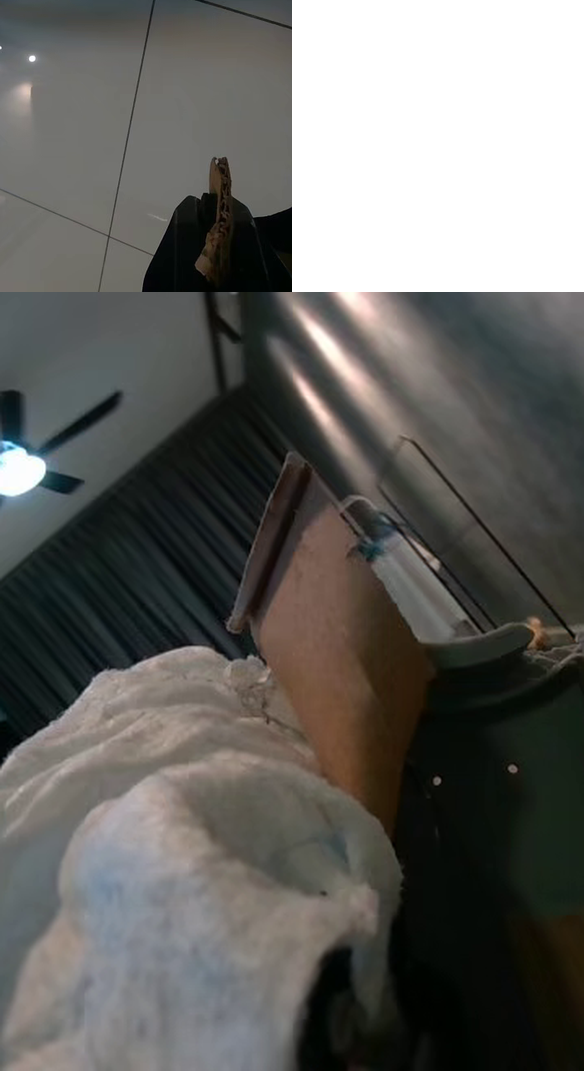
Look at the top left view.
Measure how far the spot at (145, 77) and the torn brown cardboard scrap at pixel (218, 210) are from each other. -> The distance is about 22.4 inches.
the depth at the torn brown cardboard scrap at pixel (218, 210)? -> Estimated at 3.2 inches.
From where this photo was taken, how far away is the spot at (184, 269)? -> Close to 2.7 inches.
What distance separates the spot at (21, 251) from the camera? -> The spot at (21, 251) sits about 38.6 inches away.
What is the depth value of the spot at (114, 277)? -> The depth is 35.3 inches.
